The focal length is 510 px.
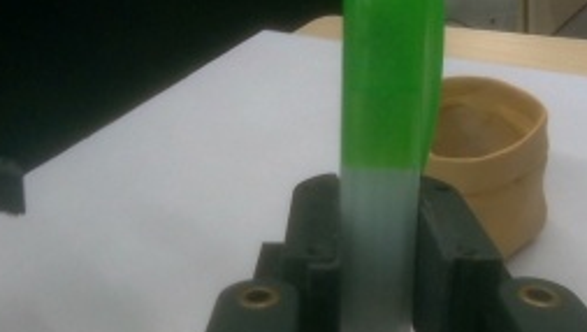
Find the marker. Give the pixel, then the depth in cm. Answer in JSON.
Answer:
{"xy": [390, 193], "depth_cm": 8.2}

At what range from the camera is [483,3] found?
214.1cm

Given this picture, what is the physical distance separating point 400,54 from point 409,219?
28 millimetres

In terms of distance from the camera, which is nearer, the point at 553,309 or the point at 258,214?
the point at 553,309

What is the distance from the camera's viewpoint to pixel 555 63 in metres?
0.427

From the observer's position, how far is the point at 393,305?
8.6cm

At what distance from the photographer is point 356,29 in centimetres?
7.6

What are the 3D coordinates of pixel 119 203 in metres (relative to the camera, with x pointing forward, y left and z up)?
(0.404, 0.136, -0.030)

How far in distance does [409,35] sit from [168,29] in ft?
3.641

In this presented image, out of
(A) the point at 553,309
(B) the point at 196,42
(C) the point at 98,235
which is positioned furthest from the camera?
(B) the point at 196,42

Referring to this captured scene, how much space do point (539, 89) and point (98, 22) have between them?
0.891 m

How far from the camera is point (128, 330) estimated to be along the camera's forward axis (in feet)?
0.956

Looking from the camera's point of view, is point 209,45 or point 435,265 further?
point 209,45

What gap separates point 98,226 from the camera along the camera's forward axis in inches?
15.16

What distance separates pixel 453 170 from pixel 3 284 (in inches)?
12.49

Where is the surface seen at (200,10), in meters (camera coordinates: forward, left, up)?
(1.149, 0.204, 0.346)

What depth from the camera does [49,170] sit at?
1.576ft

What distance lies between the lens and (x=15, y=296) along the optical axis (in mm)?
344
